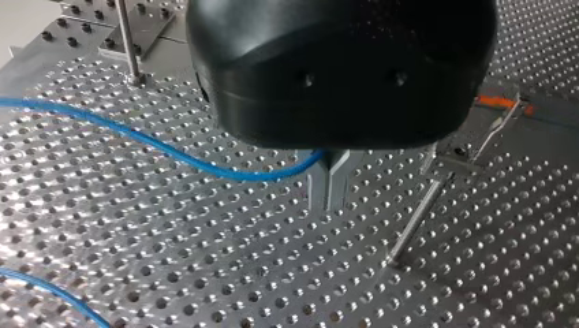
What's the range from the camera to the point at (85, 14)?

Close to 49.8 centimeters.

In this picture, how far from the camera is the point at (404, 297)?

Looks like 31.2 centimeters.

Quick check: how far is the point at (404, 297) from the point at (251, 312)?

~11.5 centimeters

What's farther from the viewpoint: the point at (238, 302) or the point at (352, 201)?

Looks like the point at (352, 201).

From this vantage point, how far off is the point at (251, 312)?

The depth is 29.1 centimeters.

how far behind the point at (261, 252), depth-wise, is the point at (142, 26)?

Around 17.1 centimeters, I think.

